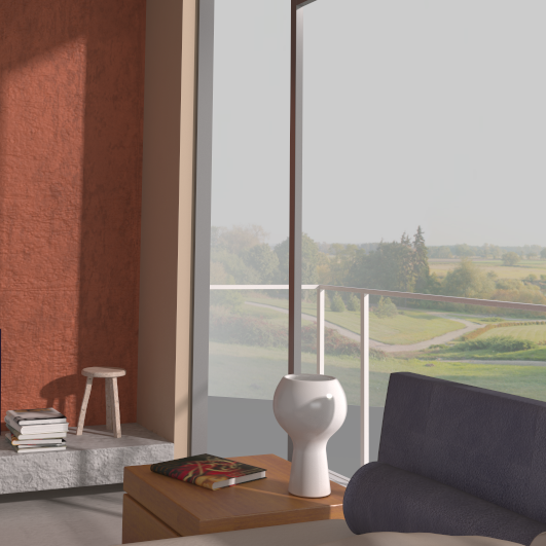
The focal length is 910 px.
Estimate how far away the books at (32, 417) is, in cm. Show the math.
Edges: (5, 418), (64, 415)
Real span ≈ 30.3 cm
Apparent span = √((64 − 5)² + (418 − 415)²) = 59 px
Distance = focal length × real span / apparent span = 910 × 30.3 / 59 = 467.3 cm
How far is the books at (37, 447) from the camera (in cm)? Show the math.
Edges: (5, 439), (66, 446)
Real span ≈ 31.0 cm
Apparent span = √((66 − 5)² + (446 − 439)²) = 61 px
Distance = focal length × real span / apparent span = 910 × 31.0 / 61 = 462.5 cm
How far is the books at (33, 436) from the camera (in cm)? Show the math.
Edges: (9, 431), (67, 431)
Real span ≈ 30.0 cm
Apparent span = 67 − 9 = 58 px
Distance = focal length × real span / apparent span = 910 × 30.0 / 58 = 470.7 cm
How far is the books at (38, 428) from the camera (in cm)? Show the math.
Edges: (6, 425), (68, 427)
Real span ≈ 31.6 cm
Apparent span = √((68 − 6)² + (427 − 425)²) = 62 px
Distance = focal length × real span / apparent span = 910 × 31.6 / 62 = 463.8 cm
